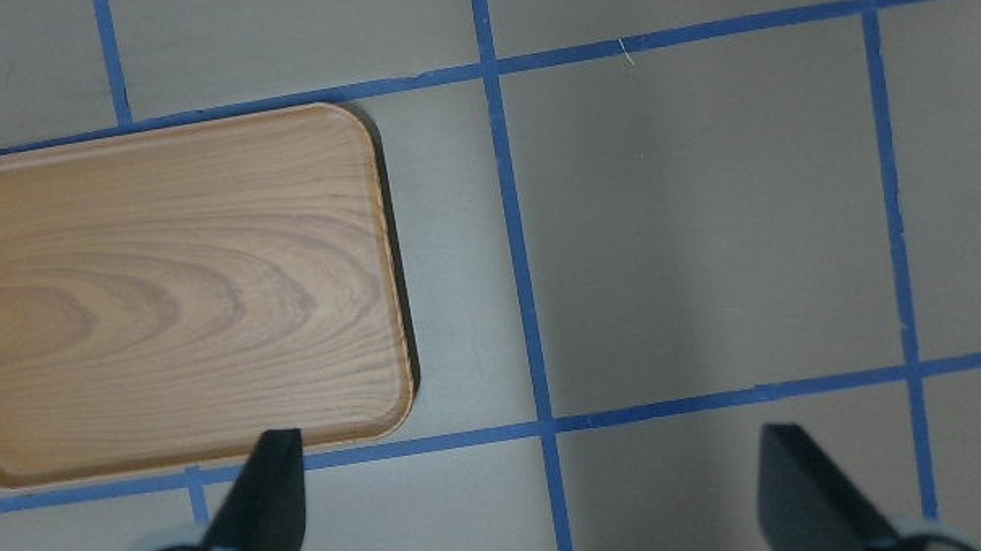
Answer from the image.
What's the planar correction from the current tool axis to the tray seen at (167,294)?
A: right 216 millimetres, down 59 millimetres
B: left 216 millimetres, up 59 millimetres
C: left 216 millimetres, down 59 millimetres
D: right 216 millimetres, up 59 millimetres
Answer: C
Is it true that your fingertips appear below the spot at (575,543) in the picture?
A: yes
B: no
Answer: B
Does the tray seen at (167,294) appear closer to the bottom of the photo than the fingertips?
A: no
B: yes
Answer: A
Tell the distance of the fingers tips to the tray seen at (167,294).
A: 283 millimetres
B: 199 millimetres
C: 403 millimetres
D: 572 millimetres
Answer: C
